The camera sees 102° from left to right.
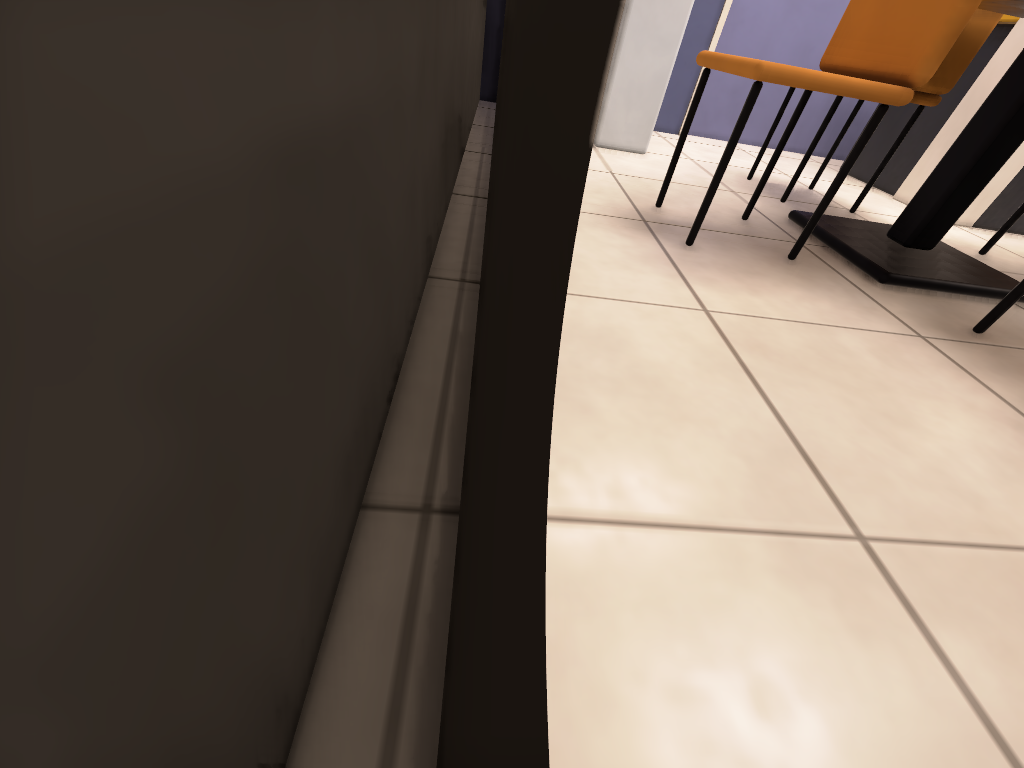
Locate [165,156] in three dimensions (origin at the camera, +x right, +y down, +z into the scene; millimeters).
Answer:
(-125, -82, 150)

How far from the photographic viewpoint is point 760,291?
1.165m

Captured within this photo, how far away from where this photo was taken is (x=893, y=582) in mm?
537

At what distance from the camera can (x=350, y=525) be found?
0.469 m

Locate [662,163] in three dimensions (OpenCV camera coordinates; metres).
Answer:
(0.810, -1.187, 2.246)

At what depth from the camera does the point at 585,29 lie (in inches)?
0.83

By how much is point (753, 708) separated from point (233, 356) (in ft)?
1.776

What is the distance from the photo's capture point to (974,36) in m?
1.531

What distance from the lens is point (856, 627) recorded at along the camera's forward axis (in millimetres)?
486

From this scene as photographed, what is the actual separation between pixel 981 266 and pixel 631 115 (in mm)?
1617

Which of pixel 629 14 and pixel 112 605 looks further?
pixel 629 14

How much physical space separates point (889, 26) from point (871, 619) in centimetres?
150.2

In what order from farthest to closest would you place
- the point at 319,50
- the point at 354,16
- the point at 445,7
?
1. the point at 445,7
2. the point at 354,16
3. the point at 319,50

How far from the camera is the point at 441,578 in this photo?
0.461 metres

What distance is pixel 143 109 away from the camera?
0.456 feet

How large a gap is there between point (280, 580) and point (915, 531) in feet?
2.666

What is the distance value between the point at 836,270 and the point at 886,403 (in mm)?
751

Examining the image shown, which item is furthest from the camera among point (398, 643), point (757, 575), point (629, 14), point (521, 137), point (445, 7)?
point (629, 14)

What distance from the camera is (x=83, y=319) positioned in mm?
125

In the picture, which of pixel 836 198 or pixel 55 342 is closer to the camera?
pixel 55 342

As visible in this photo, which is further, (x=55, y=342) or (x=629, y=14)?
(x=629, y=14)

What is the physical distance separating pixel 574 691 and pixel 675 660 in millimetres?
115

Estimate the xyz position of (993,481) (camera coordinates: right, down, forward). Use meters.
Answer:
(0.818, 0.166, 0.709)
